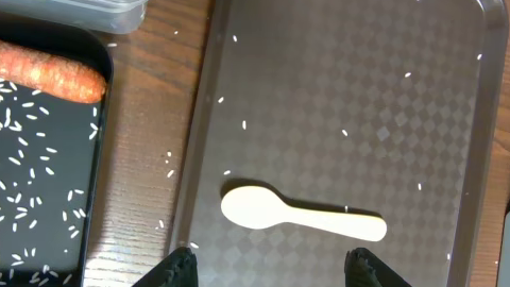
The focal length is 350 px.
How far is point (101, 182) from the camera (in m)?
0.255
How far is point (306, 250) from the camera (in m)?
0.306
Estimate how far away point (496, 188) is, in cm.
38.1
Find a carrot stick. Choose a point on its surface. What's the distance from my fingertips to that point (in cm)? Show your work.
Where the fingertips would meet: at (265, 266), depth ≈ 9.5 cm
Carrot stick: at (36, 69), depth ≈ 21.6 cm
Ahead = object depth − fingertip depth = 21.6 − 9.5 = 12.1 cm
Right of the fingertips ≈ -14.6 cm
Down from the fingertips ≈ -8.1 cm
Straight-line distance = √(ahead² + right² + down²) = √(12.1² + (-14.6)² + (-8.1)²) = 20.6 cm
